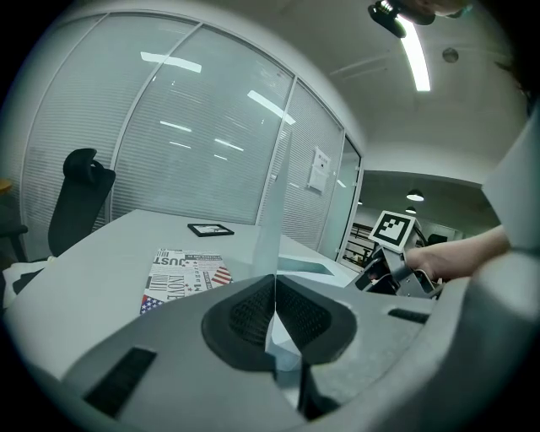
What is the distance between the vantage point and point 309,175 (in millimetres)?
1364

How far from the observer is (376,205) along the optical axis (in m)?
3.45

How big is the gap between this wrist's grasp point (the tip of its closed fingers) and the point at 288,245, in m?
0.63

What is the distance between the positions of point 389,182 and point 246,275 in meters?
4.42

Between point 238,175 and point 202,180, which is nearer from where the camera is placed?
point 202,180

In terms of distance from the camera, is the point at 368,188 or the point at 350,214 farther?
the point at 368,188

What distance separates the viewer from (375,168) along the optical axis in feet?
6.75

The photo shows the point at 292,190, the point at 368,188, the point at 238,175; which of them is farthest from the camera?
the point at 368,188

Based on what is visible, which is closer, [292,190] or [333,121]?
[292,190]

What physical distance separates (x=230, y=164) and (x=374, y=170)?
2.72m

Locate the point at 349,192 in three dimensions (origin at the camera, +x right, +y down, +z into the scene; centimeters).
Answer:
(145.2, -39.6, 215.5)

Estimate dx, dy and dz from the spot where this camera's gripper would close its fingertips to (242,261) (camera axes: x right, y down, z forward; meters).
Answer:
(-0.110, 0.113, 0.309)

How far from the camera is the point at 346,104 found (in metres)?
1.55

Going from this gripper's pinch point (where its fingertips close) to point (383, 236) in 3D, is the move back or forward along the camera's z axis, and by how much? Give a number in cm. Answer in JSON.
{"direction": "forward", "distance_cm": 6.4}

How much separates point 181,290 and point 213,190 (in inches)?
30.59

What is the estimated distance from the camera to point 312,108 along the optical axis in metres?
1.20

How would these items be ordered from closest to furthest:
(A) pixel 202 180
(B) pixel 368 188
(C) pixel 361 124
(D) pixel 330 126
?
1. (A) pixel 202 180
2. (D) pixel 330 126
3. (C) pixel 361 124
4. (B) pixel 368 188

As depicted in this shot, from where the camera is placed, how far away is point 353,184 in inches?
86.02

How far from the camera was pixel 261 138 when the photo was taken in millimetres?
959

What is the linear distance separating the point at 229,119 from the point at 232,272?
3.244 feet

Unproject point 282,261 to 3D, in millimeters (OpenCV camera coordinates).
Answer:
(35, 162, 413)

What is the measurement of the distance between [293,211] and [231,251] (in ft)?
3.12

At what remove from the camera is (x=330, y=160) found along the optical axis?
1539 mm

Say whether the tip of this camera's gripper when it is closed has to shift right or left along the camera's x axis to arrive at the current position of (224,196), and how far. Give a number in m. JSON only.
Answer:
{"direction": "left", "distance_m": 0.358}

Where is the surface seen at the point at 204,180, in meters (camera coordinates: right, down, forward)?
(-0.459, -0.231, 0.796)

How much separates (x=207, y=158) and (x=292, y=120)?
2.951 feet

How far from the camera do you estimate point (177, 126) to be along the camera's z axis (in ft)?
2.01
